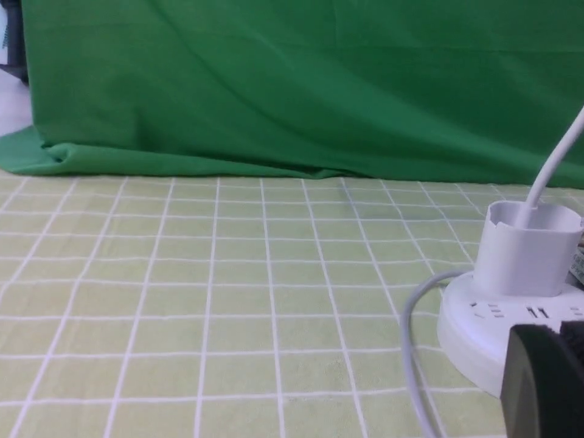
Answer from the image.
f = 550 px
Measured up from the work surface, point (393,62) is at 13.8 centimetres.
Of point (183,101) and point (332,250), point (183,101) is higher.
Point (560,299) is 3.0 centimetres above the work surface.
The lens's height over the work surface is 25.0 centimetres.
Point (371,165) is 1.8 centimetres above the work surface.
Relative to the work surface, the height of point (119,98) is 7.5 centimetres.
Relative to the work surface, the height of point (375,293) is 0.0 centimetres.
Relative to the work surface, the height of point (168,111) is 6.5 centimetres.
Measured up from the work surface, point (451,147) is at 4.8 centimetres.
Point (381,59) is 14.0 centimetres above the work surface.
